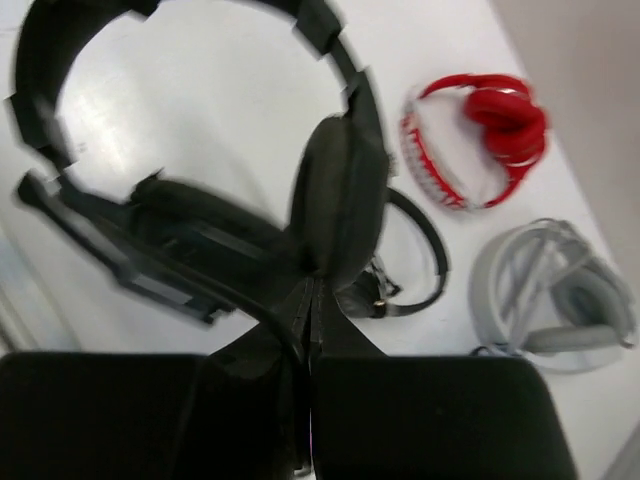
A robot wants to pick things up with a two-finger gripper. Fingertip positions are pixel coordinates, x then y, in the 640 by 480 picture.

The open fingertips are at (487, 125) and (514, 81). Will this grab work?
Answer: Yes

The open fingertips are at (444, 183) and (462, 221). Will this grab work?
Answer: No

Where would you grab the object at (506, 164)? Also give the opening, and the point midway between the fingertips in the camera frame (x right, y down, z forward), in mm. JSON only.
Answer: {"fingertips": [[451, 223], [456, 183]], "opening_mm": 55, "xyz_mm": [164, -45, 514]}

